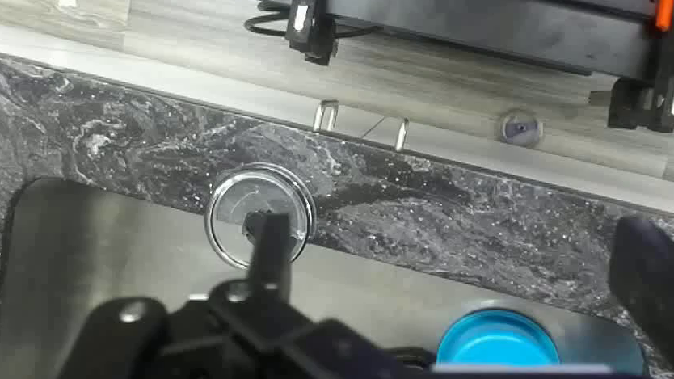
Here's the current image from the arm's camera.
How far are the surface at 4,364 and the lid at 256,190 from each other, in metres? Roughly 0.304 m
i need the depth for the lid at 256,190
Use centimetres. Roughly 47.4 cm
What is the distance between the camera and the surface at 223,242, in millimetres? Roughly 467 mm
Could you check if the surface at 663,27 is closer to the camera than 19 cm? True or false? False
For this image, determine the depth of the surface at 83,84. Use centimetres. Roughly 47.2 cm
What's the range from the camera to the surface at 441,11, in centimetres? Roughly 44.3 cm
